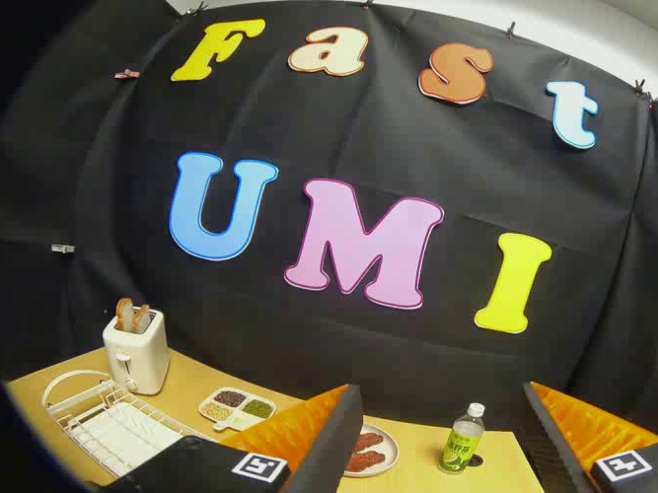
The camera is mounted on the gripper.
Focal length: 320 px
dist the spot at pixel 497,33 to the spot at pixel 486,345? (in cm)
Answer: 111.0 cm
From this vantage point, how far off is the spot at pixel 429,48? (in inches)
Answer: 29.7 in
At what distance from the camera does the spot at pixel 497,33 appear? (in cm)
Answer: 71.3 cm
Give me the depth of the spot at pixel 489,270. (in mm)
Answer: 746 mm
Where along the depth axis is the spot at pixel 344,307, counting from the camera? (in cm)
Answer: 79.7 cm
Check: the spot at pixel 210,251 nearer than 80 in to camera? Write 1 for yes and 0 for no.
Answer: 1
